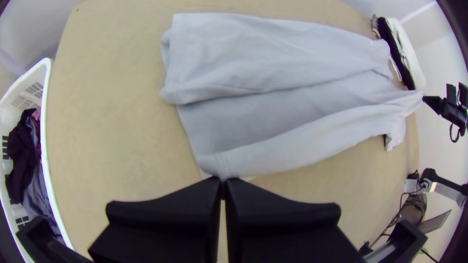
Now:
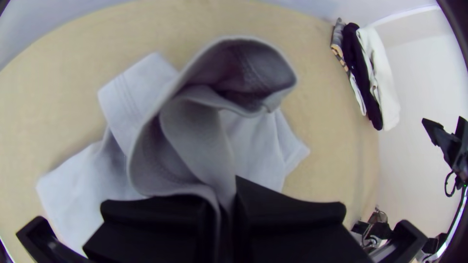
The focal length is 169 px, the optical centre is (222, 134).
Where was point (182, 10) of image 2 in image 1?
out of view
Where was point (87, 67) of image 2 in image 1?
out of view
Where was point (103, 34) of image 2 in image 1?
out of view
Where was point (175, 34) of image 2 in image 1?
out of view
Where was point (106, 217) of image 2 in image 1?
on the gripper
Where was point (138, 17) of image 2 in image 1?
out of view
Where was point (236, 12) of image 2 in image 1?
out of view
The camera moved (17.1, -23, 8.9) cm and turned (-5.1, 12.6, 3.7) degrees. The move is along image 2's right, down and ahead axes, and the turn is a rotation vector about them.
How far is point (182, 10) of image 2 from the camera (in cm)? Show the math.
In image 1: out of view, so can't triangulate
Depth: about 19.1 cm
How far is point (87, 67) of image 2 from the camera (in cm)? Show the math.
In image 1: out of view, so can't triangulate
Depth: about 14.6 cm
